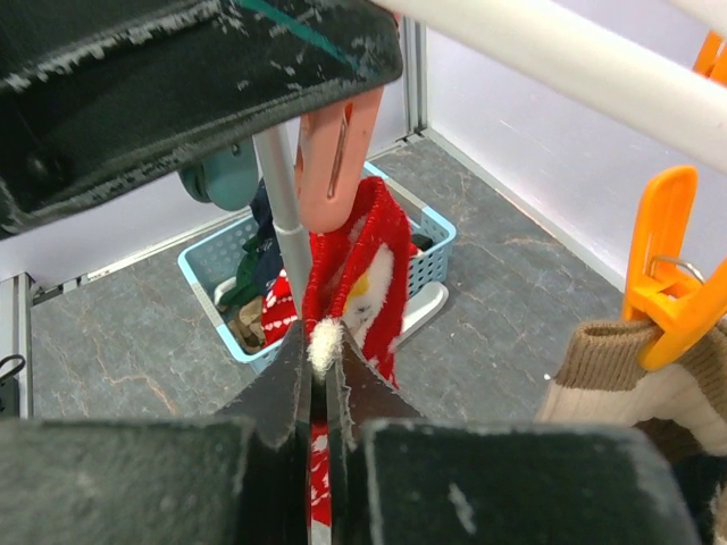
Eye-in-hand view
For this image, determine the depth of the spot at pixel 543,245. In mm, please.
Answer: 671 millimetres from the camera.
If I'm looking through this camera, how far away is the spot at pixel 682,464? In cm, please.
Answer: That's 16.0 centimetres.
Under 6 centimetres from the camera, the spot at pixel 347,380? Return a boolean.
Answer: False
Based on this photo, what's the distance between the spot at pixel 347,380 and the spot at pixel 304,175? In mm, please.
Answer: approx 56 millimetres
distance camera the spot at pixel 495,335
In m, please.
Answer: Roughly 0.585 metres.
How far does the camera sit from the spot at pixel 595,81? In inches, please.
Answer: Approximately 3.3 inches.
